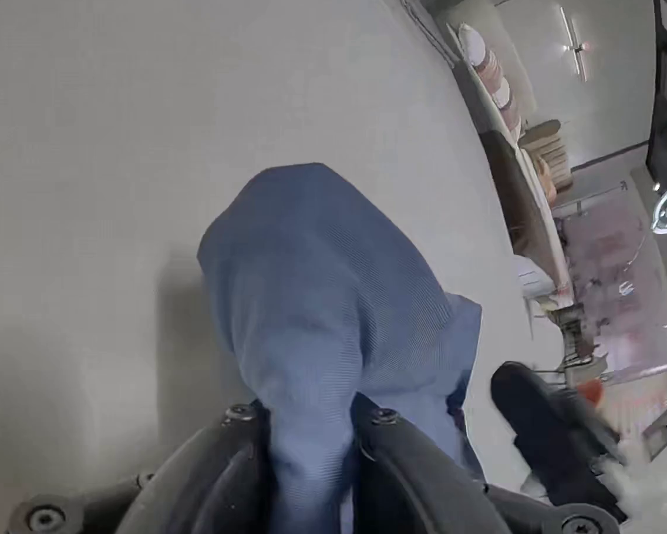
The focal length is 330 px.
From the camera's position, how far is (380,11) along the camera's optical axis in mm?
484

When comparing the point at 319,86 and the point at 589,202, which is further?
the point at 589,202

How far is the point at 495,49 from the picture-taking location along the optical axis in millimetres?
2366

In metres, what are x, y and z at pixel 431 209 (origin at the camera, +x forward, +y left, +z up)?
(0.354, -0.108, 0.063)

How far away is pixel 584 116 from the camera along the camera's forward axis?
3331 millimetres

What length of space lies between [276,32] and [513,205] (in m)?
1.643

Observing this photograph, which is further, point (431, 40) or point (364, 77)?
point (431, 40)

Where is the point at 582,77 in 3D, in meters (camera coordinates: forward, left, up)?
(2.726, -2.887, 2.145)

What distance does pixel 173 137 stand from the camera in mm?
131

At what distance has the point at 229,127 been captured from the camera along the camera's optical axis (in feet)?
0.520

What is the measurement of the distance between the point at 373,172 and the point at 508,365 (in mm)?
180

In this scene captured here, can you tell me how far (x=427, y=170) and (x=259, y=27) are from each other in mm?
253

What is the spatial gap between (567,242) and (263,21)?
8121mm

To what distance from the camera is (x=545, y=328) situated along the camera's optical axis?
353.6 cm

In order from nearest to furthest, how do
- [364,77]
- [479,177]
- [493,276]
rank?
[364,77] < [493,276] < [479,177]

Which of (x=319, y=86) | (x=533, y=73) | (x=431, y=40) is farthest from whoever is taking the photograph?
(x=533, y=73)

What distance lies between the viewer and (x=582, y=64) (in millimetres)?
2555

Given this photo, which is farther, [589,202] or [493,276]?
[589,202]

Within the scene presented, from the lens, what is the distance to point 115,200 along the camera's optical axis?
106 millimetres

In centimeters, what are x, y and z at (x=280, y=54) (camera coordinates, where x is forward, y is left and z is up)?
(21.1, 3.8, 15.6)

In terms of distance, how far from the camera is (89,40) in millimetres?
101

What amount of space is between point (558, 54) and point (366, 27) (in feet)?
11.995

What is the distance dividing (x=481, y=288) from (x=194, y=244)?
1.336ft
